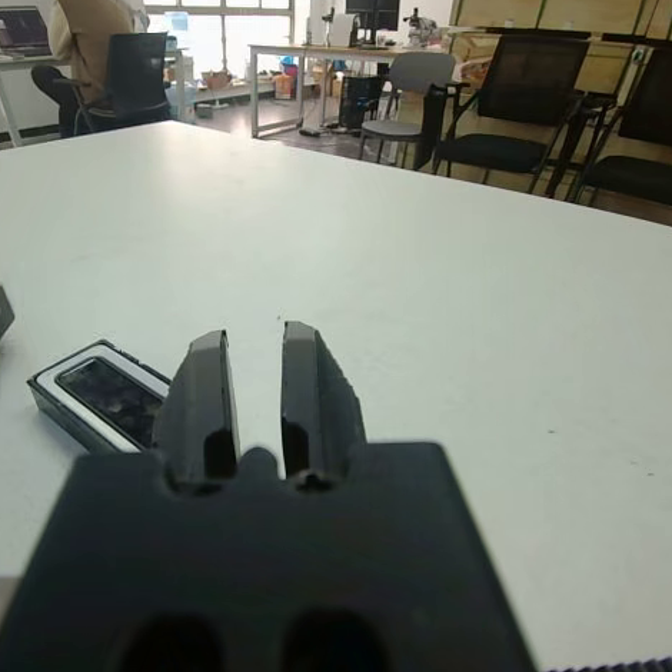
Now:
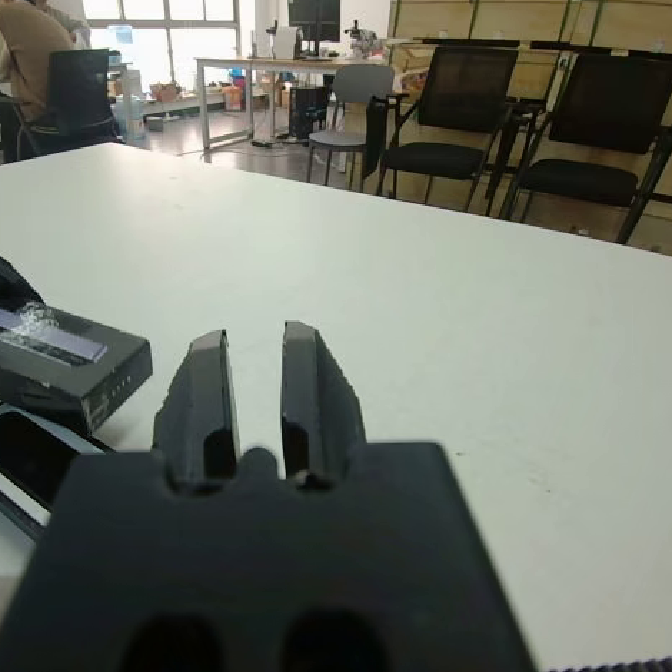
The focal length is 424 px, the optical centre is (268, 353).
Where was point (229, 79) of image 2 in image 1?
[280, 67]
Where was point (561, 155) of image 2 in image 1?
[630, 152]
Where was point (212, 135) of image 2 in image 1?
[261, 123]
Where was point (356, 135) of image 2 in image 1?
[411, 124]
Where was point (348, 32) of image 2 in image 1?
[407, 20]
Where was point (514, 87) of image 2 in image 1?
[582, 81]
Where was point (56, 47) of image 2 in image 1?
[116, 30]
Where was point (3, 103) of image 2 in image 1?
[63, 85]
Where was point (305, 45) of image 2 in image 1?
[361, 33]
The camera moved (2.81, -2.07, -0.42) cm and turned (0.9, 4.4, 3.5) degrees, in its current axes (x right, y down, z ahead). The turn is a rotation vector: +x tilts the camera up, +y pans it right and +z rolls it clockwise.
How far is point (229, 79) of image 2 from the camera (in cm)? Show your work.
In image 1: (280, 67)
Lens distortion: small
With the camera's turn undone = (280, 67) rotated by (-0.9, -4.4, -3.5) degrees = (230, 77)
Parallax in y = 77 - 79 = -2 px, too small to triangulate
Depth ≈ 437.5 cm
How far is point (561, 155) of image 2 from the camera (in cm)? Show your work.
In image 1: (630, 152)
Lens distortion: too large to triangulate
Depth ≈ 221.2 cm
